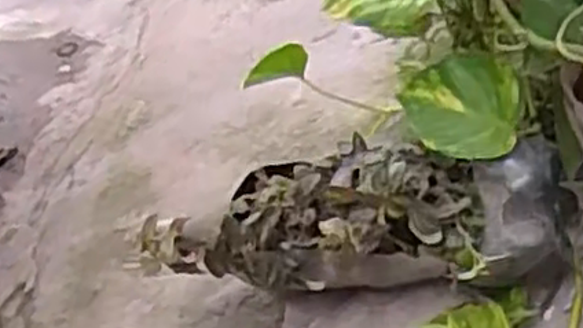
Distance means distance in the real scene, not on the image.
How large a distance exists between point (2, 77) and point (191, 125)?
23.45 inches

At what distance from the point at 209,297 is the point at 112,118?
55.2cm

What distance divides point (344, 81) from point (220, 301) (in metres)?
0.343

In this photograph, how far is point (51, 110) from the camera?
4.663ft

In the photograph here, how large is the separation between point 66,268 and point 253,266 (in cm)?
37.6

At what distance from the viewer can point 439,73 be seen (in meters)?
0.603

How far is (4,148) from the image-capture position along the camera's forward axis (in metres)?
1.327

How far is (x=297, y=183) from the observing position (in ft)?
2.188

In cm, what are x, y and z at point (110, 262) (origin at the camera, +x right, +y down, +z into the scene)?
(-18.0, 10.0, 90.7)

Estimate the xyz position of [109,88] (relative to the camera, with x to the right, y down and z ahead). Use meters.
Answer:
(-0.269, -0.111, 1.367)

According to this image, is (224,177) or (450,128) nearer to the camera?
(450,128)

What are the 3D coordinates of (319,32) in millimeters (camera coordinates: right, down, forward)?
(36, -163, 1128)

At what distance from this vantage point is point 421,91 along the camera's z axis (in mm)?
626

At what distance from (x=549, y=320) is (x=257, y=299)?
0.250m

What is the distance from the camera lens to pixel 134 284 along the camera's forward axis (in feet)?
2.813

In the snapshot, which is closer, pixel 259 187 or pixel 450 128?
pixel 450 128

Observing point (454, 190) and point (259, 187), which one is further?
point (259, 187)

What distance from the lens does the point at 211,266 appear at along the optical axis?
27.44 inches

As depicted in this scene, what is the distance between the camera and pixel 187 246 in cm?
70.5

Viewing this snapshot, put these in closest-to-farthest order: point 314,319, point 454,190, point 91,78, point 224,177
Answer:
point 454,190
point 314,319
point 224,177
point 91,78

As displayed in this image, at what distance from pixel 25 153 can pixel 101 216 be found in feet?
1.065

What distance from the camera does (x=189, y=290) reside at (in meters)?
0.784

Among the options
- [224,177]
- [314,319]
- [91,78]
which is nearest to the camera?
[314,319]
